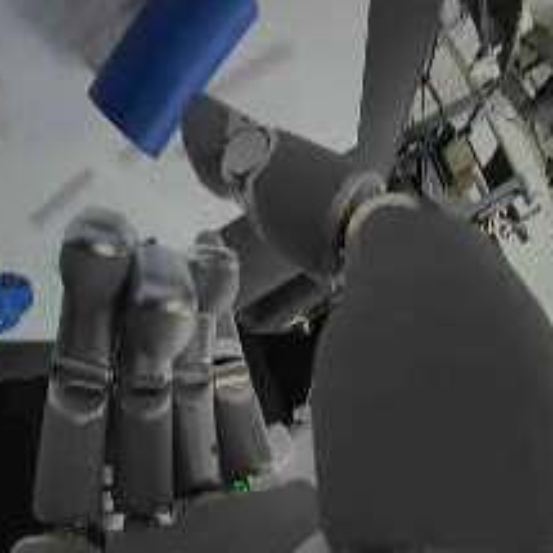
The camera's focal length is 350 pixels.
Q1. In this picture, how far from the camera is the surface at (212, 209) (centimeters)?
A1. That's 28.9 centimeters.

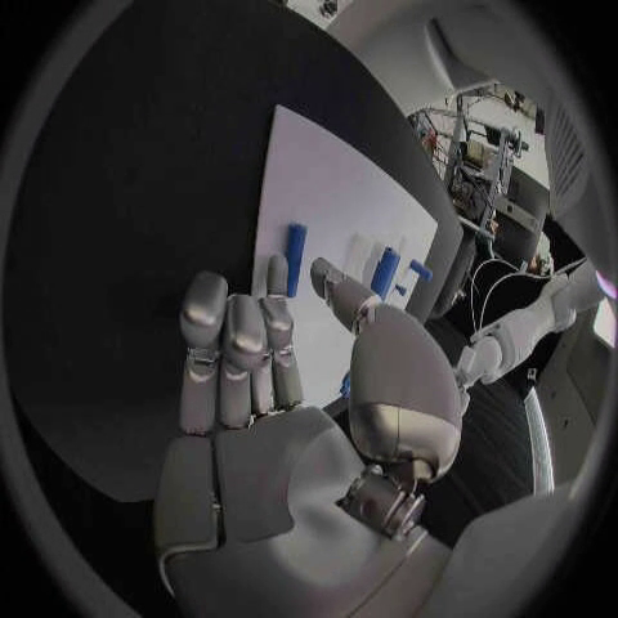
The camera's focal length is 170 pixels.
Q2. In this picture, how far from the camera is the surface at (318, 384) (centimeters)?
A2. That's 30.3 centimeters.

